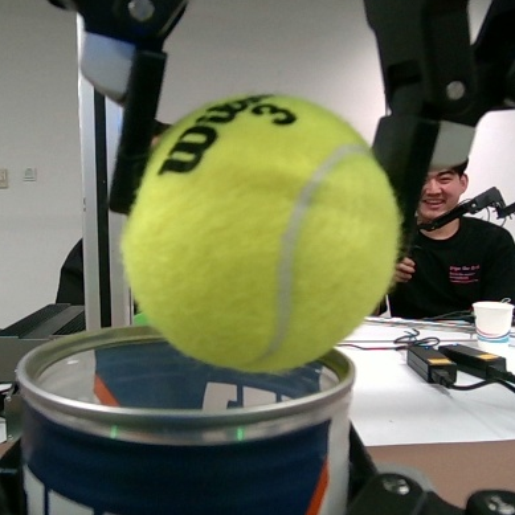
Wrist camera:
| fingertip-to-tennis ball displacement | right by 16 millimeters / up by 70 millimeters / back by 60 millimeters |
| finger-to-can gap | 84 millimeters |
